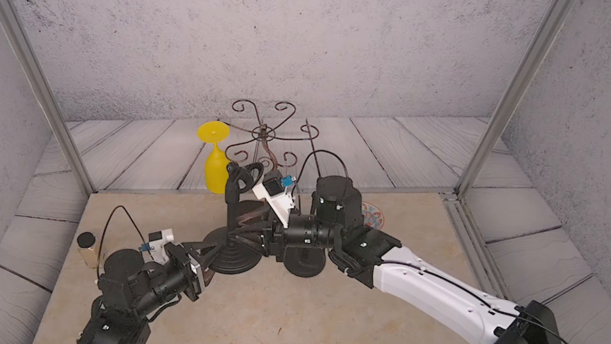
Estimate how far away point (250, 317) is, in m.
0.962
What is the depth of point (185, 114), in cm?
107.2
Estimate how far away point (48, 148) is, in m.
1.047
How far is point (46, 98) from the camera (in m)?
0.998
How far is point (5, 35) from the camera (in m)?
0.871
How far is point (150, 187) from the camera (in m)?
1.275
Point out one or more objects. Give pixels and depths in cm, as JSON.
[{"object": "black round stand base", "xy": [308, 262], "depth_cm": 106.4}, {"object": "scrolled wire holder", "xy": [268, 135], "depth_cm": 92.1}, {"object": "spice jar black lid", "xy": [86, 239], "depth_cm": 99.2}]
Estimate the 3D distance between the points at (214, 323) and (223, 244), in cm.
32.5
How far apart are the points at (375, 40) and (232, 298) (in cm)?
71.1
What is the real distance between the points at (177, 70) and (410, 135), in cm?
66.9
